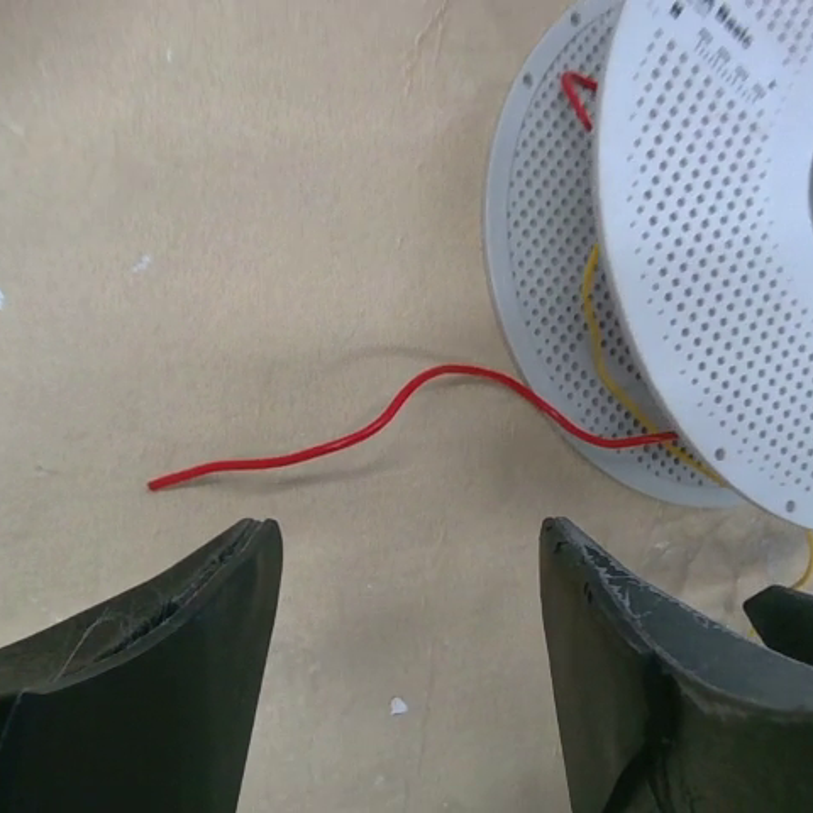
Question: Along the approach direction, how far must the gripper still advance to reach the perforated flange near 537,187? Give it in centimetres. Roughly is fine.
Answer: 14 centimetres

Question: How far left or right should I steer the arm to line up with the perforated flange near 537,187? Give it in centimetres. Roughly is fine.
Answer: right 4 centimetres

